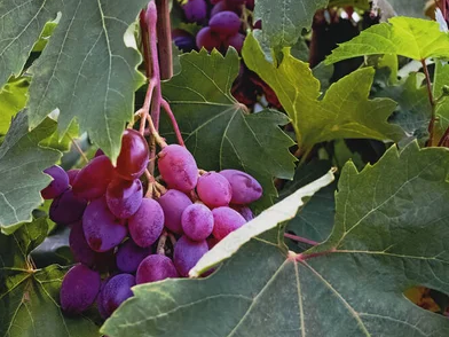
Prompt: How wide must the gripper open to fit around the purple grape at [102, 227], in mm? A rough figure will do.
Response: 17

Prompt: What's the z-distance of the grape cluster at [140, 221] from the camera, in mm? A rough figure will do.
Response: 469

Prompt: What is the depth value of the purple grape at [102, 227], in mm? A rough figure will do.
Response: 473

